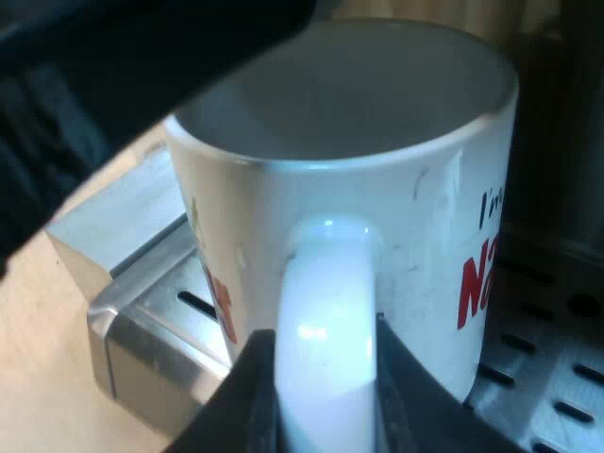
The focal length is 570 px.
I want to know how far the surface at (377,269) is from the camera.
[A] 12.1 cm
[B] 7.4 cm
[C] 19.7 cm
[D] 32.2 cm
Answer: [A] 12.1 cm
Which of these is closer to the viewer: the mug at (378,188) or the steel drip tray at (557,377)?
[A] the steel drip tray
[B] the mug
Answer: [B] the mug
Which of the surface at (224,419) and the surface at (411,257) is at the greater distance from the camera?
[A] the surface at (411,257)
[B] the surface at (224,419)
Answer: [A] the surface at (411,257)
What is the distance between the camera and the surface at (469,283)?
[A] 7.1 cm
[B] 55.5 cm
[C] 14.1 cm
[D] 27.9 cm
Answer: [C] 14.1 cm
